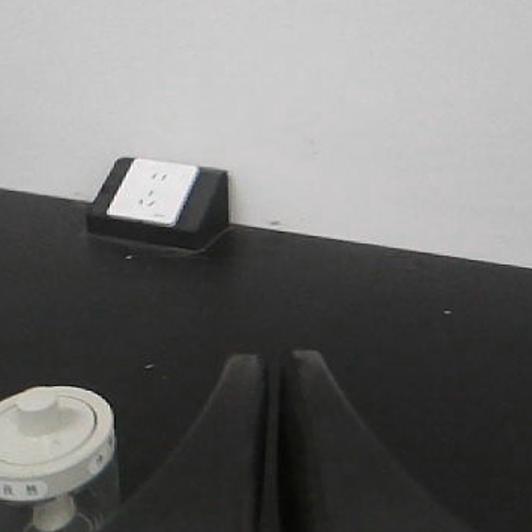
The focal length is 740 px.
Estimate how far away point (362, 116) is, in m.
0.794
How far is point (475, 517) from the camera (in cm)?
46.9
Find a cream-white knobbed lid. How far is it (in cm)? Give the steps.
Position in the image: (44, 441)
Endpoints: (33, 389), (49, 497)
Size in pixels = sqrt((49 - 33)^2 + (497 - 389)^2) = 109 px
Actual size: about 6.1 cm
Distance from the camera = focal length * actual size / size in pixels = 740 * 6.1 / 109 = 41.4 cm
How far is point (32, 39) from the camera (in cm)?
90.1
